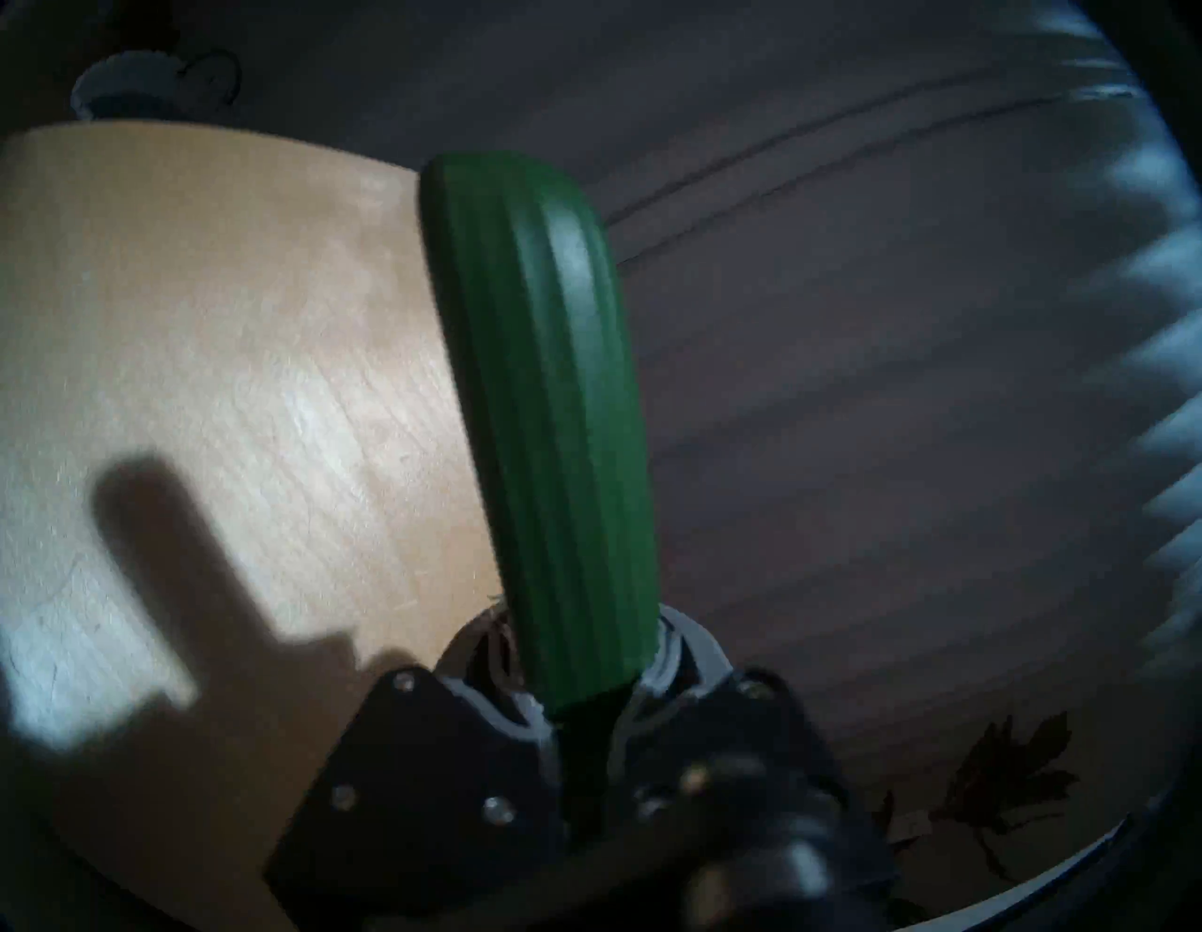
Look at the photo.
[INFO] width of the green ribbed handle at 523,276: 2.8 centimetres
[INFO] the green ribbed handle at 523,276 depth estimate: 6.1 centimetres
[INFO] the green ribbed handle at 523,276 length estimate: 9.2 centimetres
